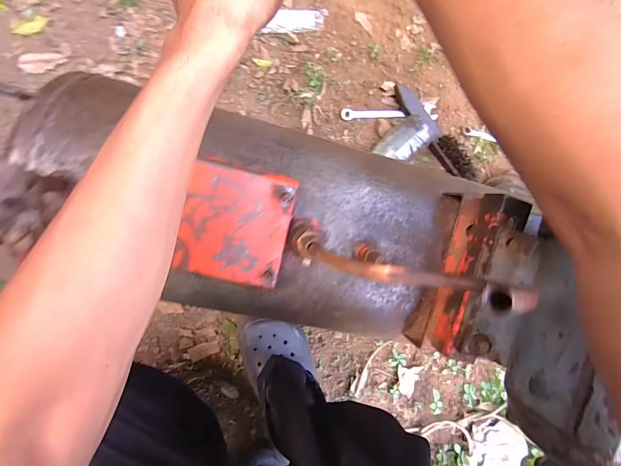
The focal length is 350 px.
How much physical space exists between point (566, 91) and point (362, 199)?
0.224 meters

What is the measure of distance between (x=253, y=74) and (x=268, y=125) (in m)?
0.276

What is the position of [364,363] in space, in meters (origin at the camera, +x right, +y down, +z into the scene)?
(0.107, 0.259, 0.687)

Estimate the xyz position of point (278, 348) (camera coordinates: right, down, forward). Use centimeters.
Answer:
(-5.5, 20.0, 59.9)

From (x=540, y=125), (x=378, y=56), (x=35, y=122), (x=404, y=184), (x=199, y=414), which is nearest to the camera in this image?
(x=540, y=125)

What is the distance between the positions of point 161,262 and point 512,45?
0.712 ft

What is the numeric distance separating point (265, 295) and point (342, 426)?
0.482ft

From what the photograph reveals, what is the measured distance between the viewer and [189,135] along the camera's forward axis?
0.677 feet

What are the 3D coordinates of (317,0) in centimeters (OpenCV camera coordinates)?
(1.2, -40.6, 60.5)

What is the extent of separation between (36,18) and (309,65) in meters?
0.427

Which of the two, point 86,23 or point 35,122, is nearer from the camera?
point 35,122

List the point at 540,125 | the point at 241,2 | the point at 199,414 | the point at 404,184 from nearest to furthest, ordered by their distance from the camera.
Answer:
the point at 540,125 → the point at 241,2 → the point at 404,184 → the point at 199,414

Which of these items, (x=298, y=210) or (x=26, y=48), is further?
(x=26, y=48)

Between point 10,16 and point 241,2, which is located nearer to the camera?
point 241,2

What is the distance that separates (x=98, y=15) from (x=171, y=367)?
600 mm

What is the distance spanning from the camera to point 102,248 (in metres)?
0.178

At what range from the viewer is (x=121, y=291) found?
19.1 cm

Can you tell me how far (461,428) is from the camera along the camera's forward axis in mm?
730

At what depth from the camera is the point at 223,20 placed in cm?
20.3

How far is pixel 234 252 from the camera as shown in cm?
32.2

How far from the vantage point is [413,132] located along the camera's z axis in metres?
0.597

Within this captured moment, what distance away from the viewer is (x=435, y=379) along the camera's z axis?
73.1cm

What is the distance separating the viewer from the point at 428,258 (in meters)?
0.371
